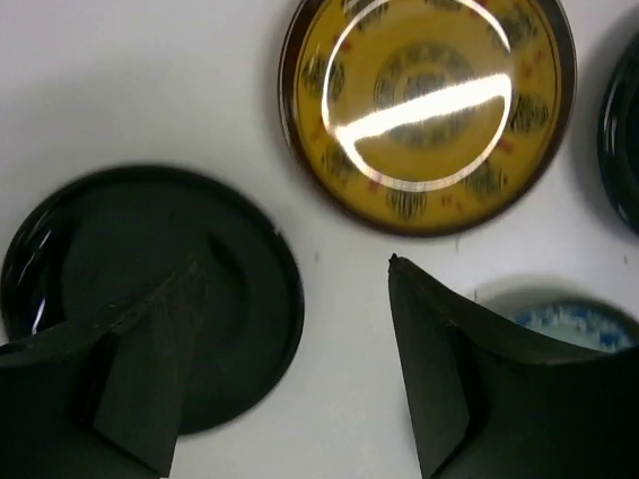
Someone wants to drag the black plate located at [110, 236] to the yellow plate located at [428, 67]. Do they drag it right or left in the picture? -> right
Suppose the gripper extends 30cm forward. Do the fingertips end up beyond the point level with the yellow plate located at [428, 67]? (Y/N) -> Y
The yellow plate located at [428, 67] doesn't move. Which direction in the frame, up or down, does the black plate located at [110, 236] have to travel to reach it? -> up
